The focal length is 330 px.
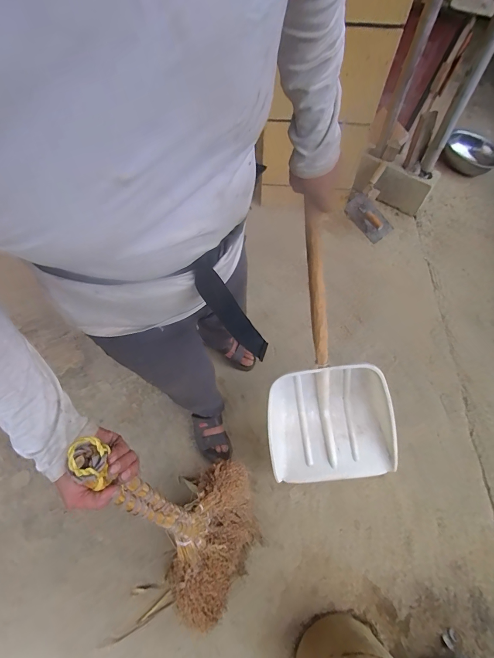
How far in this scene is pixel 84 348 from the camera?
4.245ft

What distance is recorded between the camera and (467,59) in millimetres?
1467

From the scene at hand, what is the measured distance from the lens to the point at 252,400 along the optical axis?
1220 millimetres

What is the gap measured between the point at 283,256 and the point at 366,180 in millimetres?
602

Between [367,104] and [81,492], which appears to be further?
[367,104]

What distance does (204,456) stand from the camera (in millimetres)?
1146

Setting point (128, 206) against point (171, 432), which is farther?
point (171, 432)

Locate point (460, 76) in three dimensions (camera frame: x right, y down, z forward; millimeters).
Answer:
(997, -1185, 1531)

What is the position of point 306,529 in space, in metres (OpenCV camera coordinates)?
(0.186, 0.632, 1.029)

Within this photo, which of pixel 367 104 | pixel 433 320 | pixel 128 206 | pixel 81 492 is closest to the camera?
pixel 128 206

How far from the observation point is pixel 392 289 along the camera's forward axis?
4.799ft

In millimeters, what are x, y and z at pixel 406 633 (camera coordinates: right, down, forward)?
(443, 845, 907)

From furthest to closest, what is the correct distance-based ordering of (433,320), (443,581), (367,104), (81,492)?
1. (433,320)
2. (367,104)
3. (443,581)
4. (81,492)

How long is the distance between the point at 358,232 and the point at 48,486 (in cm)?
168.7

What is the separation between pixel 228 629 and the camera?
3.059 ft

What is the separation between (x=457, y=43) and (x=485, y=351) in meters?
1.39

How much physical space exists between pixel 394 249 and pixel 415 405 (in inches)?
30.71

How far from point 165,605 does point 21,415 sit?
0.92m

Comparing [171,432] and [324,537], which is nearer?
[324,537]

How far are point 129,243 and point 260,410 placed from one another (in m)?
1.03

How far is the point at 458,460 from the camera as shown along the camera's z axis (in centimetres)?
110.4

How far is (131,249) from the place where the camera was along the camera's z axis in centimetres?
26.9

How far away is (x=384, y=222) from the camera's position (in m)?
1.55
